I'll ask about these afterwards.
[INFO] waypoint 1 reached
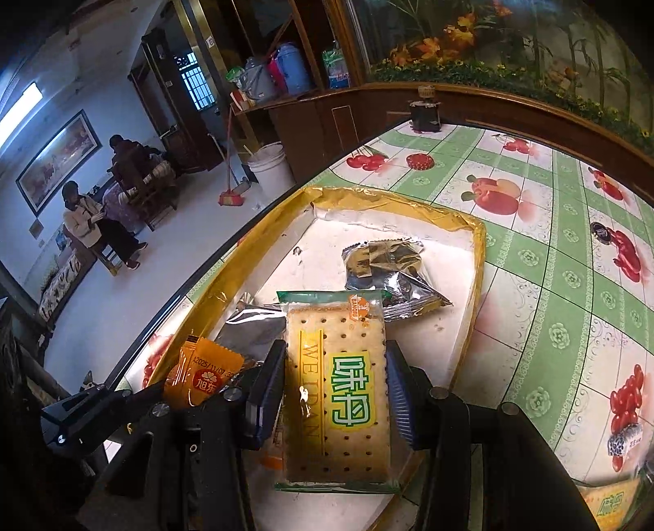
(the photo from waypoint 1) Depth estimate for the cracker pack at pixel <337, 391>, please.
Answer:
102 mm
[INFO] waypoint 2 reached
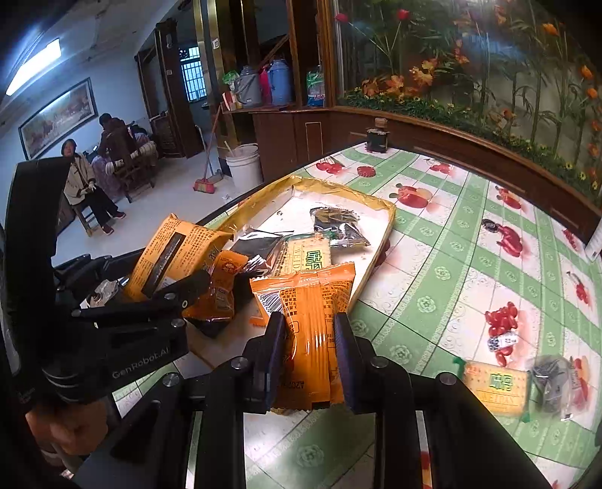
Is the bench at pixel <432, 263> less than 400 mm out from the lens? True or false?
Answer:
True
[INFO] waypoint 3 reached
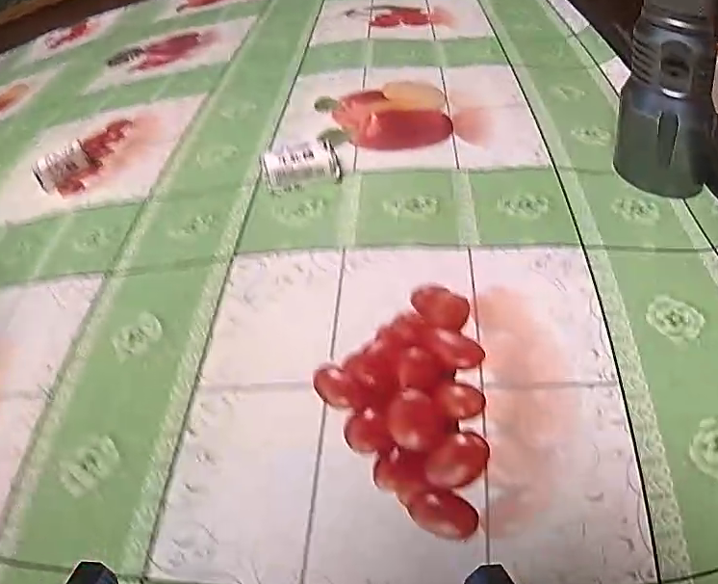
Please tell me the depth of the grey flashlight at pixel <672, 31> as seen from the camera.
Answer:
206 mm
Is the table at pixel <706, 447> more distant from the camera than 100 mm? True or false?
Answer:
True
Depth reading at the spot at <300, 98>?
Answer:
355 mm
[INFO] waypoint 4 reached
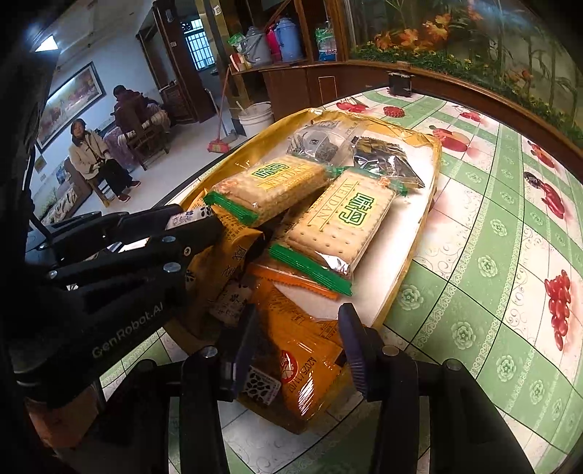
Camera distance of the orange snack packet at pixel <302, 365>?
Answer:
100 mm
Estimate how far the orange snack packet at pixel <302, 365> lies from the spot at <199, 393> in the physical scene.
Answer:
58 mm
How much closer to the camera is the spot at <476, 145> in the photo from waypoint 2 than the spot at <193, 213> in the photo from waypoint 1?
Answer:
1415 mm
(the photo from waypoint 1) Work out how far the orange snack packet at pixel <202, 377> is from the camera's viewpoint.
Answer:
131 mm
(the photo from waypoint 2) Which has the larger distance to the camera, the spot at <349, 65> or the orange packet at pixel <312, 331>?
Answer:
The spot at <349, 65>
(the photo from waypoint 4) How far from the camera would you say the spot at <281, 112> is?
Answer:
1458 mm
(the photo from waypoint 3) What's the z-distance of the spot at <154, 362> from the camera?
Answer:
206 mm
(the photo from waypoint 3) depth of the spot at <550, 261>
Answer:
223 mm
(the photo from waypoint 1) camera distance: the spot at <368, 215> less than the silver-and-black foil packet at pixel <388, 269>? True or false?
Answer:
False
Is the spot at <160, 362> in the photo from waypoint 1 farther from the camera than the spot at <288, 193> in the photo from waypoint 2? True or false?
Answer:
False
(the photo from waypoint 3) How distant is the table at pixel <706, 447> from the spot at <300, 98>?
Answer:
295 mm
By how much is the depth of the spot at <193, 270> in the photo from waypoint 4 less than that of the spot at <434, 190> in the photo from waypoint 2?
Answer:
262 mm
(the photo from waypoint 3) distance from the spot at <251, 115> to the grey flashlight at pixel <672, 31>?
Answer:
241 mm
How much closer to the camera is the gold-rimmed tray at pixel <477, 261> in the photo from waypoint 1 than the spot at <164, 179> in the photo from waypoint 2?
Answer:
2433 mm
